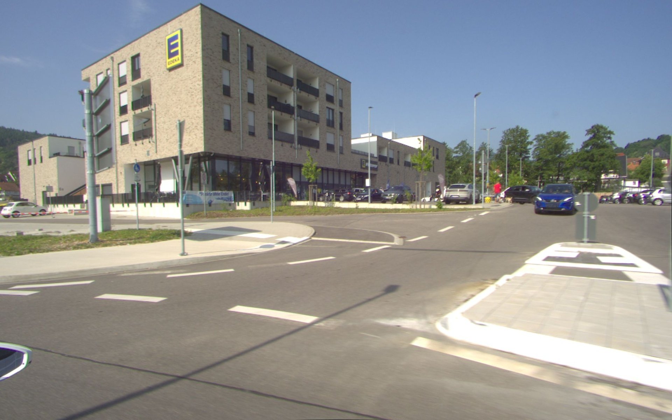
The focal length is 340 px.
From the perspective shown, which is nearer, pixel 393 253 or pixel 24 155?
pixel 393 253

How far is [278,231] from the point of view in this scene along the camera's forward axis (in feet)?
51.9

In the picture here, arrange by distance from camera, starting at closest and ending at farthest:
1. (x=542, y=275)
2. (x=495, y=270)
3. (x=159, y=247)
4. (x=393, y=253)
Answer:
1. (x=542, y=275)
2. (x=495, y=270)
3. (x=393, y=253)
4. (x=159, y=247)

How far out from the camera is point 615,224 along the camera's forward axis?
1523 cm

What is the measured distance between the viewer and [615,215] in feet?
59.0

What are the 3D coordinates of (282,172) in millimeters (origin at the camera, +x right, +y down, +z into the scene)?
(-6344, -4981, 40691)

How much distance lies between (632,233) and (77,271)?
1817 cm

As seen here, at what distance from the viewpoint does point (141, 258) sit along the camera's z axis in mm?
9348

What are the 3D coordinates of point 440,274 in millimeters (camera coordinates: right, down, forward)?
(2264, 1224, 7467)

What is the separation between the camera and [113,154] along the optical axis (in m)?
11.2

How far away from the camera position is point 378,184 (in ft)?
186

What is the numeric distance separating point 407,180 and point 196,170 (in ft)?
132

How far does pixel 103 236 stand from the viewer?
13.8m

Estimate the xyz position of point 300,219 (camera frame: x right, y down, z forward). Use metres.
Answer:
(-2.32, 0.21, 22.45)

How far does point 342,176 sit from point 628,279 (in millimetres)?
45463

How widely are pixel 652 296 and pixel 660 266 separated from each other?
416 cm

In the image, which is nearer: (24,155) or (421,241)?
(421,241)

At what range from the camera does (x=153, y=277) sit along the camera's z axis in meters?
7.74

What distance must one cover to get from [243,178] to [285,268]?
30.0 meters

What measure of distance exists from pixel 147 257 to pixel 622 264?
1198 cm

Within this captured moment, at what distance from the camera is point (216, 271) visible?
8330 mm

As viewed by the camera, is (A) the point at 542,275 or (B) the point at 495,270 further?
(B) the point at 495,270

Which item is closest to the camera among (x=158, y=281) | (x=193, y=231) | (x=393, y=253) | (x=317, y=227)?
(x=158, y=281)
